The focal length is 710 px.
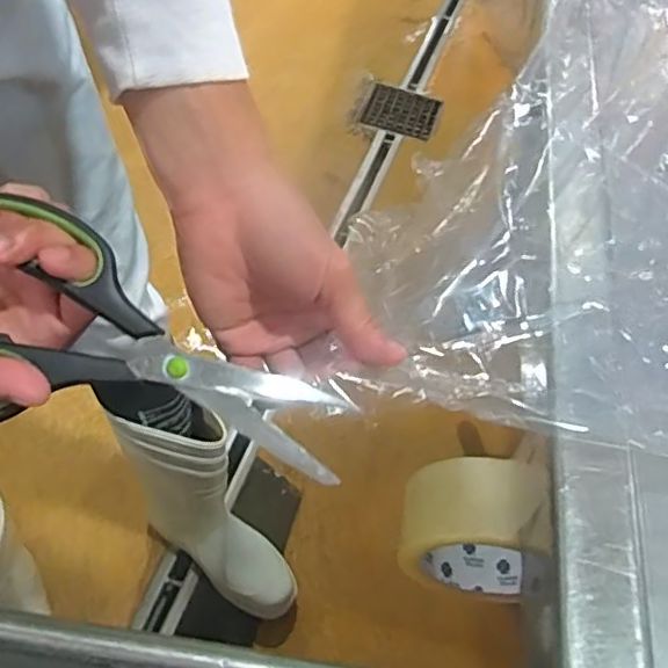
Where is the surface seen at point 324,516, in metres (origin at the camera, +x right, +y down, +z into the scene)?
(-0.017, 0.312, 1.216)

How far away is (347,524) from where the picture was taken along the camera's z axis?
1196 mm

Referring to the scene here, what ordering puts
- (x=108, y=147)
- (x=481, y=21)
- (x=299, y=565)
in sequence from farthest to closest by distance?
(x=481, y=21), (x=299, y=565), (x=108, y=147)

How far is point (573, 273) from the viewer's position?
16.81 inches

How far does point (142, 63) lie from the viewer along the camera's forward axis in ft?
1.03

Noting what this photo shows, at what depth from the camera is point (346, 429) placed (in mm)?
1301

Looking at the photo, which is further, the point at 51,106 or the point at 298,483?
the point at 298,483

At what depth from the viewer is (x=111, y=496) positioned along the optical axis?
3.953ft

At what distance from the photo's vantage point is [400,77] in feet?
6.89

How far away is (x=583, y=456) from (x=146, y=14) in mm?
285

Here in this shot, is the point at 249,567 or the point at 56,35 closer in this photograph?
the point at 56,35

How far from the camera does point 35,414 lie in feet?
4.07

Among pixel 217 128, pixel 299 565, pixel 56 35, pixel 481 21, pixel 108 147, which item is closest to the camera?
pixel 217 128

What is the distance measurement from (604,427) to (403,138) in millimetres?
1665

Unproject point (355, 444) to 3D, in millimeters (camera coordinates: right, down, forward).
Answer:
(39, 200, 1285)

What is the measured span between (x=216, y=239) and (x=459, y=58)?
1.97 m

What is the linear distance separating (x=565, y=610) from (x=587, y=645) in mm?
16

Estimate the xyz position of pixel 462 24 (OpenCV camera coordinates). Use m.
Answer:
(0.391, -0.943, 2.173)

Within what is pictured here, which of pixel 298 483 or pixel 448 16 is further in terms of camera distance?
pixel 448 16

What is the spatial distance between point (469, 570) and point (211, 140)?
318mm

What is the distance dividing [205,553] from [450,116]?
1.41m

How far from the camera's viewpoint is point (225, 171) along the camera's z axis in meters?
0.34

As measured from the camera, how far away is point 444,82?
205.0 cm
